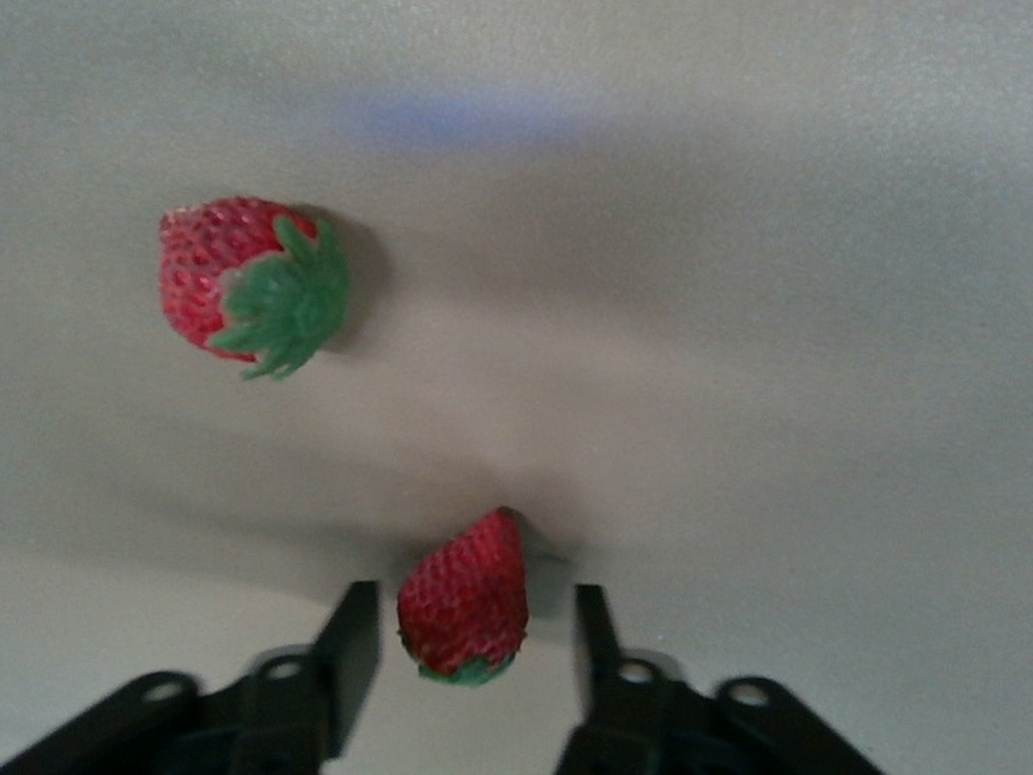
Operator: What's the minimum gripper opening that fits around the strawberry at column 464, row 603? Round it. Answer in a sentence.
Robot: To fit around the strawberry at column 464, row 603, the fingers should spread 3 cm.
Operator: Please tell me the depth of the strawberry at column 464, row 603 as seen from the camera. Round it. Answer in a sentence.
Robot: In camera coordinates, the strawberry at column 464, row 603 has a depth of 14 cm.
